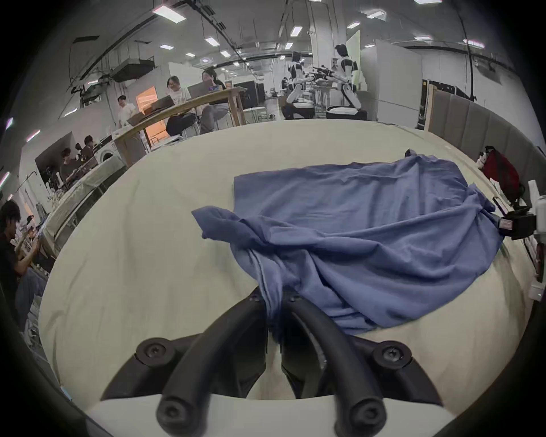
Seen from the camera, the point at (171,322) lies at a depth of 126 mm.
When the point at (304,137) and the point at (286,203) are compared by camera distance, the farther is the point at (304,137).
The point at (219,84) is at a depth of 1375 mm.
The real-world distance between the point at (171,322) and the point at (304,137) is approximately 566 mm.
Of the point at (168,169) and the point at (187,102), the camera is farther from the point at (187,102).
